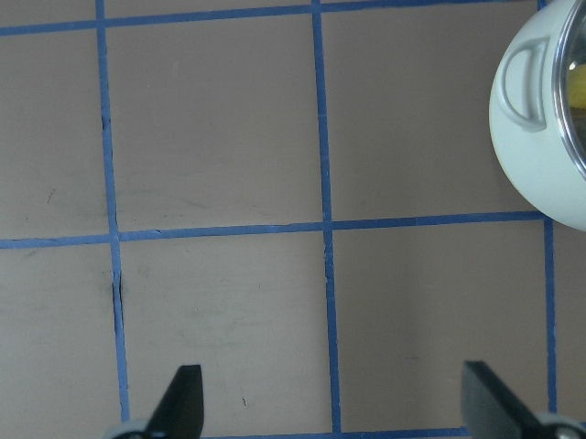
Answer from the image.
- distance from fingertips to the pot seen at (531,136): 30.3 centimeters
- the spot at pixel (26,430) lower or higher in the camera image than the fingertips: lower
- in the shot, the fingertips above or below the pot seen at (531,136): below
